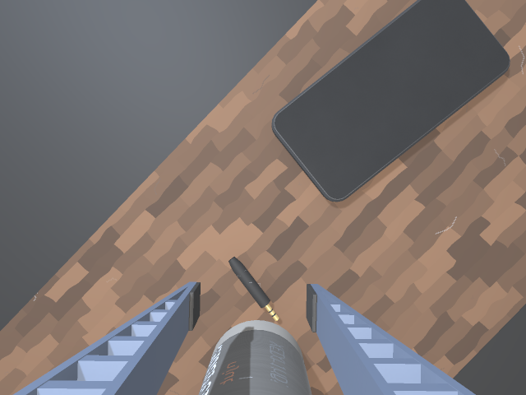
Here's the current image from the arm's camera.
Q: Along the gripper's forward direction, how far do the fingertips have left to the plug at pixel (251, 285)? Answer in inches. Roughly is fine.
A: About 2 inches.
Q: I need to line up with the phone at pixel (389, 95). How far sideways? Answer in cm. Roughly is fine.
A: Best guess: 9 centimeters to the right.
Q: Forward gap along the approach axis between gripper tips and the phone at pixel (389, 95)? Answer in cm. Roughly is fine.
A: About 5 centimeters along the axis.
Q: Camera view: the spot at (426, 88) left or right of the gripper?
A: Hmm, right.
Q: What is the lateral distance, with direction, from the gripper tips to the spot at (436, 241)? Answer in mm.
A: 131 millimeters to the right.
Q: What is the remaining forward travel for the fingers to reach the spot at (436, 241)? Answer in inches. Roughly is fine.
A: Looks like 2 inches.
